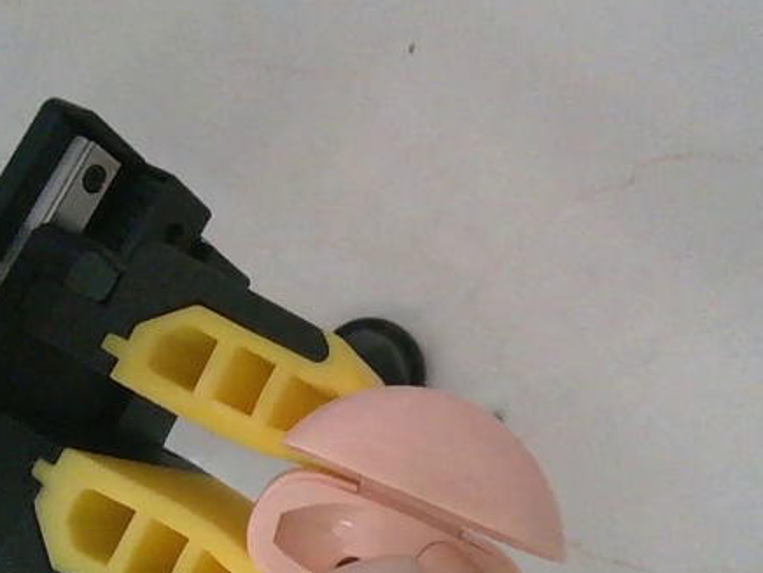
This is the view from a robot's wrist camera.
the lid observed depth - 10 cm
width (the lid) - 2 cm
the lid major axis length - 4 cm
